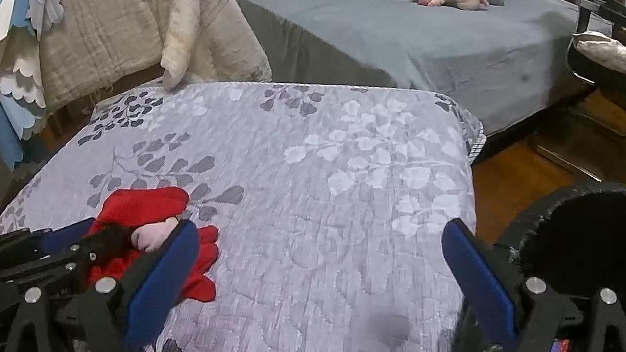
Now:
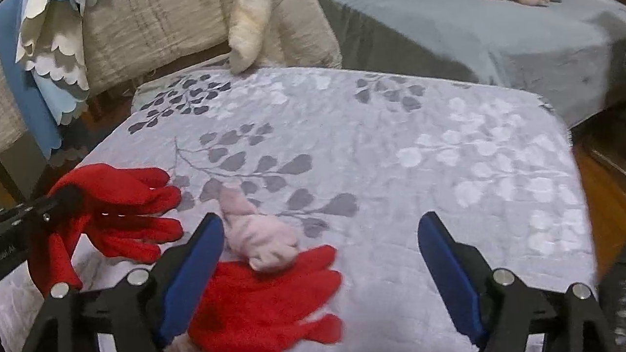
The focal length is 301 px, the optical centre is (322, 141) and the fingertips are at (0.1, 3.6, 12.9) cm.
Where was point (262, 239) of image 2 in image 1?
[157, 224]
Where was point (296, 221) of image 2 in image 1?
[195, 209]
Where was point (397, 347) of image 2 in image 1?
[258, 307]
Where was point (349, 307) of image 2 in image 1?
[224, 274]
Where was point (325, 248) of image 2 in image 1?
[208, 228]
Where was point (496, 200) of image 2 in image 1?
[365, 188]
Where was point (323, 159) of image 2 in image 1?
[223, 159]
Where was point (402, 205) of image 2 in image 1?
[280, 194]
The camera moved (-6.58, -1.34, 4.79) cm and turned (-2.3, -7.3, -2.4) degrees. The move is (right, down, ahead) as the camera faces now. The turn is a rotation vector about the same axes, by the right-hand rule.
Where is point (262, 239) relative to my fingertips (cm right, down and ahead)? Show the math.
Same point in image 1: (157, 224)
Lens distortion: too large to triangulate
Estimated depth ≈ 16.4 cm
Right of the camera ≈ -3.4 cm
Down from the camera ≈ 5.6 cm
Offset = (right, down, depth) - fingertips = (-3.4, 5.6, 16.4) - (0.1, 3.6, 12.9) = (-3.5, 2.0, 3.5) cm
Between the fingers? no
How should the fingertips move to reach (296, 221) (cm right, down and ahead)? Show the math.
Same point in image 1: (195, 209)
Lens distortion: too large to triangulate
Estimated depth ≈ 22.0 cm
Right of the camera ≈ -1.9 cm
Down from the camera ≈ 6.0 cm
Offset = (right, down, depth) - fingertips = (-1.9, 6.0, 22.0) - (0.1, 3.6, 12.9) = (-2.0, 2.4, 9.1) cm
Between the fingers? no
